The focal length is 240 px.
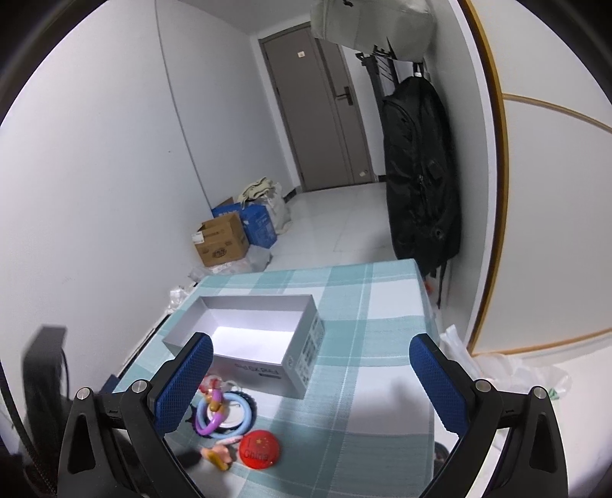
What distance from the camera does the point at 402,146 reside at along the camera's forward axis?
1.250 ft

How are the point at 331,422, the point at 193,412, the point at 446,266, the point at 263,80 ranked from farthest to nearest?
1. the point at 263,80
2. the point at 446,266
3. the point at 193,412
4. the point at 331,422

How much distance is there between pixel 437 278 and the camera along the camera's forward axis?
0.72 metres

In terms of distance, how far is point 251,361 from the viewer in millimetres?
194

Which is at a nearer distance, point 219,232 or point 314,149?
point 219,232

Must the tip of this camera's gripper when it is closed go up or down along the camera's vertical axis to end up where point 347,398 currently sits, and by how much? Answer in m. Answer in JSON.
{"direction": "down", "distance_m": 0.092}

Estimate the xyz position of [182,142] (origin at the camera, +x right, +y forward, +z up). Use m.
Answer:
(-0.798, 1.145, 0.756)

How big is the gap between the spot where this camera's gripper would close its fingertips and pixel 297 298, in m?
0.14

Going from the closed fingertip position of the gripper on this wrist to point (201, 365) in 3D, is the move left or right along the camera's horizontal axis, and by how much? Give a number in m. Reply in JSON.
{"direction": "left", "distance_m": 0.049}

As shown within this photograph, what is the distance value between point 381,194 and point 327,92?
1.22 metres

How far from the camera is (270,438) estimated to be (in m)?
0.17

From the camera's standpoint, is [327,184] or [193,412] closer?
[193,412]

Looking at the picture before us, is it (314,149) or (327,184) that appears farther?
(327,184)

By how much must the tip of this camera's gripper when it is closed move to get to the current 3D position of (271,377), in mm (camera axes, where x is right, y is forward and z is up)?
(-39, 70, -66)

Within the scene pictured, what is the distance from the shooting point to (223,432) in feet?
0.59

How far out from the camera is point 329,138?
2.24 m

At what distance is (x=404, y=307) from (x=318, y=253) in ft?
3.62

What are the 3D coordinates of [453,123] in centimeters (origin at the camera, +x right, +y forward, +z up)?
(27.4, 33.6, 27.6)

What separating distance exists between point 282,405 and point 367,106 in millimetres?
2504

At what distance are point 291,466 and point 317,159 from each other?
2.64 meters

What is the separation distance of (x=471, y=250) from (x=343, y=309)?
0.30m

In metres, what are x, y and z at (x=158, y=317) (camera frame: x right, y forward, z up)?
(-0.802, 1.025, -0.268)

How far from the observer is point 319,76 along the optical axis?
6.062ft

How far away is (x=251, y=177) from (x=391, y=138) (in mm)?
1690

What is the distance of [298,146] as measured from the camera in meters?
2.39

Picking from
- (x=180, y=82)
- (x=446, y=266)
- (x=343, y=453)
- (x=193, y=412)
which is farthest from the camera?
(x=180, y=82)

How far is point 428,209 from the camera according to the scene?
16.74 inches
